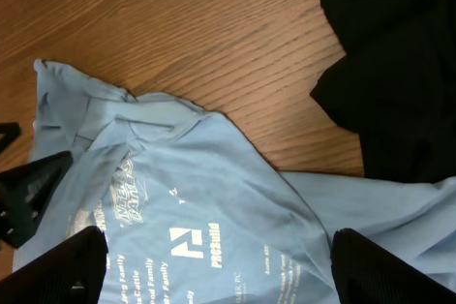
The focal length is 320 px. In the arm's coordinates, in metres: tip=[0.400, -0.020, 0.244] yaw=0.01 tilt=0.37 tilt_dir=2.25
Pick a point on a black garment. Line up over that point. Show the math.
Black garment: at (435, 63)
Spot straight below the gripper: (274, 130)
Gap right in the picture ≈ 0.133 m
Gap up in the picture ≈ 0.068 m
Picture right, in the arm's axes = (cos(yaw), sin(yaw)) = (cos(0.01), sin(0.01)) = (1.000, 0.010)
Picture up, in the arm's axes = (-sin(yaw), cos(yaw)) = (-0.010, 1.000)
Move = gap right * picture right + gap up * picture up = 0.133 * (1.000, 0.010) + 0.068 * (-0.010, 1.000) = (0.132, 0.069) m
Goal = tip + move = (0.400, -0.020) + (0.132, 0.069) = (0.532, 0.049) m
Length of the move = sqrt(0.132^2 + 0.069^2) = 0.149 m
Lined up before the move (within 0.02 m)? 0.149 >= 0.02, so no
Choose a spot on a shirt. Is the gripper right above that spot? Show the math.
Shirt: at (221, 217)
Spot straight below the gripper: (274, 130)
Gap right in the picture ≈ -0.058 m
Gap up in the picture ≈ -0.104 m
Picture right, in the arm's axes = (cos(yaw), sin(yaw)) = (cos(0.01), sin(0.01)) = (1.000, 0.010)
Picture up, in the arm's axes = (-sin(yaw), cos(yaw)) = (-0.010, 1.000)
Move = gap right * picture right + gap up * picture up = -0.058 * (1.000, 0.010) + (-0.104) * (-0.010, 1.000) = (-0.057, -0.105) m
Goal = tip + move = (0.400, -0.020) + (-0.057, -0.105) = (0.343, -0.125) m
Length of the move = sqrt((-0.057)^2 + (-0.105)^2) = 0.119 m
Lined up (within 0.02 m)? 0.119 >= 0.02, so no
